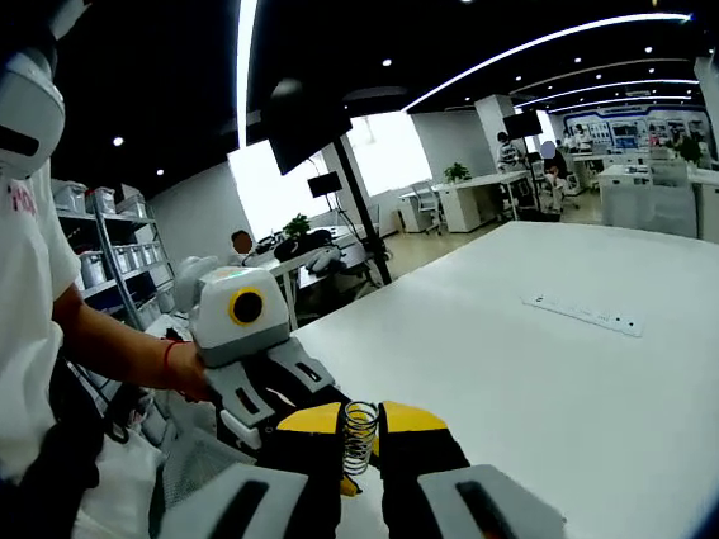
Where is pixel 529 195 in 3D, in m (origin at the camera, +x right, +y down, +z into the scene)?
(2.620, -1.165, 3.434)

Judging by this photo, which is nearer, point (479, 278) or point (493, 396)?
point (493, 396)

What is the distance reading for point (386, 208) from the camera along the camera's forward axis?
16.870 feet

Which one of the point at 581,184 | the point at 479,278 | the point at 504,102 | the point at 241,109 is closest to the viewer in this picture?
the point at 479,278

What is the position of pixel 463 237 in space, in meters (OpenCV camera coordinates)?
(1.519, -0.473, 3.698)

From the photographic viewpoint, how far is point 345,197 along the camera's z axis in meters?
4.685

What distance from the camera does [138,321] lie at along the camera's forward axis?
1514 mm

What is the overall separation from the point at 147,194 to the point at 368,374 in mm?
5099

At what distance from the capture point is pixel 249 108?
3.170m

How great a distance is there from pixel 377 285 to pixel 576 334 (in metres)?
2.409

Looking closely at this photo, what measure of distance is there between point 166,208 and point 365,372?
4.841 metres

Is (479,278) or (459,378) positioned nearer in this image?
(459,378)

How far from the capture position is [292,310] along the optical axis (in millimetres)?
2130

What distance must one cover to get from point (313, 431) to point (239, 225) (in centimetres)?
463.9

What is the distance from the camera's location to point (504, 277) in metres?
0.650

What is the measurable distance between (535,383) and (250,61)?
9.657 ft

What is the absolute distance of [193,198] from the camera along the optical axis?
152.19 inches

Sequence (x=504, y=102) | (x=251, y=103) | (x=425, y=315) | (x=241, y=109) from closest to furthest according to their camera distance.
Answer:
(x=425, y=315) → (x=241, y=109) → (x=251, y=103) → (x=504, y=102)

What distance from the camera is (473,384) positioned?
0.364 metres

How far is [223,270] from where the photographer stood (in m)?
0.194

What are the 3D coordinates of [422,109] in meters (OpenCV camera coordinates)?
(1.389, -3.569, 5.077)

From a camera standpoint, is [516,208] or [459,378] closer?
[459,378]

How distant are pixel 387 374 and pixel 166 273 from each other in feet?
11.868
